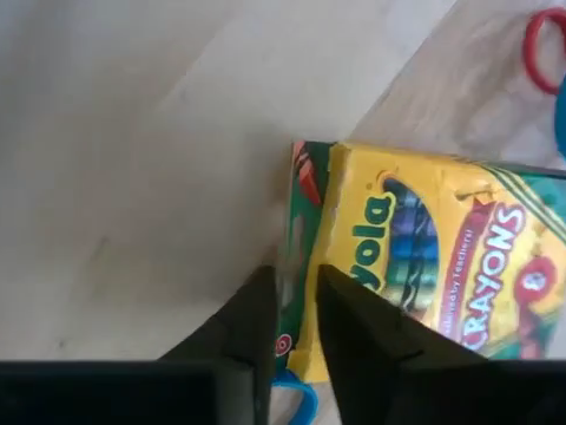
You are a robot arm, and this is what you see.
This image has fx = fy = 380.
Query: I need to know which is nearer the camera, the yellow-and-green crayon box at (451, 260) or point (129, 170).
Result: point (129, 170)
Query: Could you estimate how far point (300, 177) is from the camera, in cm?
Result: 9.5 cm
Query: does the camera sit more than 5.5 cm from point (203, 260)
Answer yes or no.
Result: yes
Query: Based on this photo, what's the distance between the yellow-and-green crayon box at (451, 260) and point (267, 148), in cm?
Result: 6.5 cm
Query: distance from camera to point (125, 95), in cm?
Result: 7.8 cm
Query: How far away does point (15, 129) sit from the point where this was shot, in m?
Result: 0.071 m
